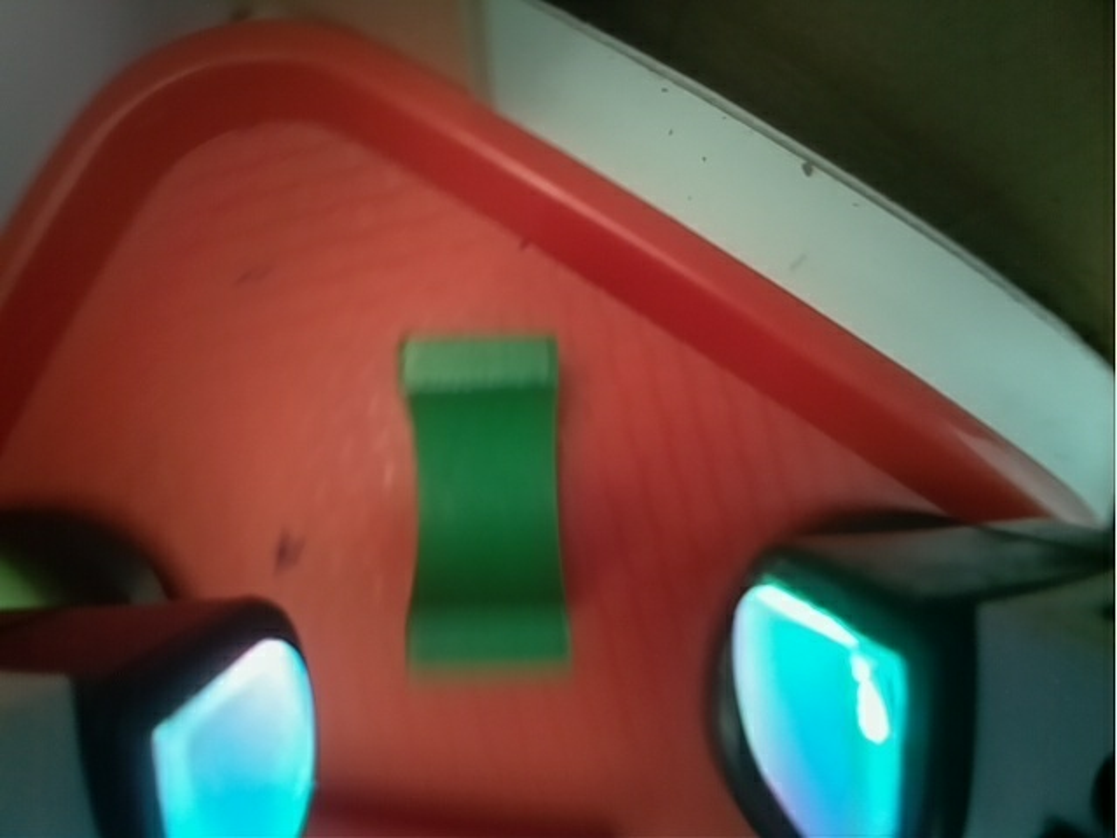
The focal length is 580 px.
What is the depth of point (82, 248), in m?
0.14
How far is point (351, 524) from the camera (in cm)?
13.7
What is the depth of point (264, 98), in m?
0.14
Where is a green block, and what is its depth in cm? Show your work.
Location: (487, 508)
Edge pixels: (480, 335), (489, 672)
Size in pixels = sqrt((489 - 480)^2 + (672 - 335)^2) = 337 px
Physical size: about 7.3 cm
Depth = focal length * physical size / size in pixels = 580 * 7.3 / 337 = 12.6 cm
